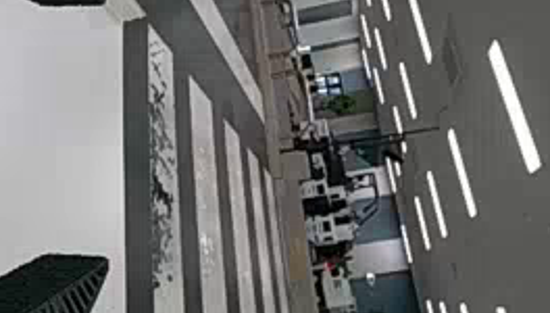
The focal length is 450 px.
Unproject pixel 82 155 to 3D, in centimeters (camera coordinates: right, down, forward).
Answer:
(-24.7, -0.2, 57.9)

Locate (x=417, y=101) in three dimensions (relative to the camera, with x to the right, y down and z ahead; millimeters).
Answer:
(2703, -1057, 8551)

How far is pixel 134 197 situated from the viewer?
232.7 centimetres

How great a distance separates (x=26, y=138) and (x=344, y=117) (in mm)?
14489

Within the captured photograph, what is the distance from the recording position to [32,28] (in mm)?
517

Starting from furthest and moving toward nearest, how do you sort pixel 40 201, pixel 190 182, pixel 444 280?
pixel 444 280, pixel 190 182, pixel 40 201

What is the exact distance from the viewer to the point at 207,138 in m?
3.803

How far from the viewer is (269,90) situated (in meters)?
7.191

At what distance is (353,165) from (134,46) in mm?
11094

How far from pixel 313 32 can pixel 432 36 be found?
8.128 metres

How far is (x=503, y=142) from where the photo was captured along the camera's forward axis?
466.6 centimetres

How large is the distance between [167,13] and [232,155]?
1.663 meters

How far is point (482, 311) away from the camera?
6.829 metres

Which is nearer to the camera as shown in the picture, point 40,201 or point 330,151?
point 40,201

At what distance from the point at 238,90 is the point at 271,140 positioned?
1644mm

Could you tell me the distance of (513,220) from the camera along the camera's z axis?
187.79 inches

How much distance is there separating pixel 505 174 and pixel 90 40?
4965 mm

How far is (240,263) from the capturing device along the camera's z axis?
4.164 metres

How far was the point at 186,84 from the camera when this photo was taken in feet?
11.443

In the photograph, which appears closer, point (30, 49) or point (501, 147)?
point (30, 49)

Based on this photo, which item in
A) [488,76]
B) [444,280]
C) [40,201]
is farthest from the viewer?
[444,280]

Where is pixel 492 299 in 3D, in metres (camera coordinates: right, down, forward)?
(2.889, 1.889, 6.131)

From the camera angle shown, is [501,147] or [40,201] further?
[501,147]
